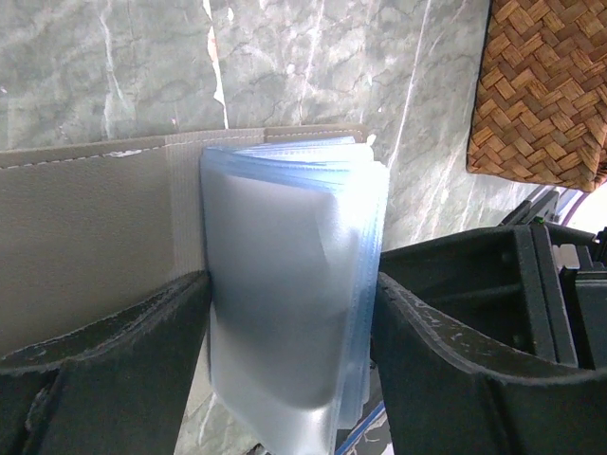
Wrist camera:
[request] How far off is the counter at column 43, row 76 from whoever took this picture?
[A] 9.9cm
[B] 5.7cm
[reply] [A] 9.9cm
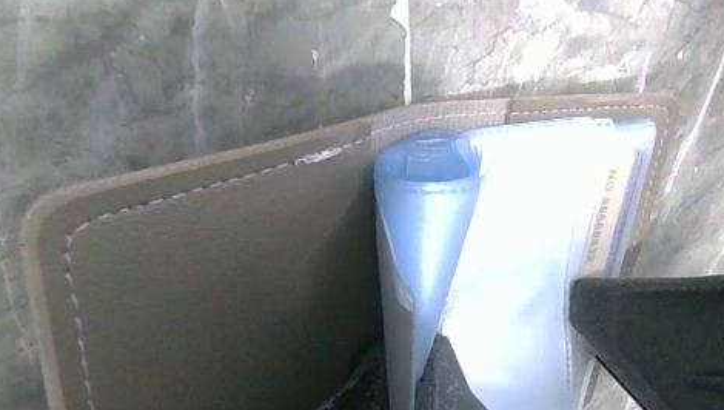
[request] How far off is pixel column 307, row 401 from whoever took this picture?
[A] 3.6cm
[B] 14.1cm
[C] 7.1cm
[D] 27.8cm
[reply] [B] 14.1cm
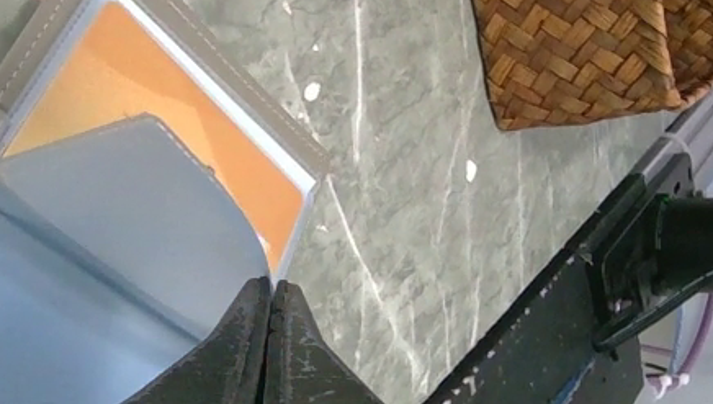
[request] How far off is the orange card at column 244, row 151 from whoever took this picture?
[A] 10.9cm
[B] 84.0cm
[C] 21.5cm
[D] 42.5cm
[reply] [C] 21.5cm
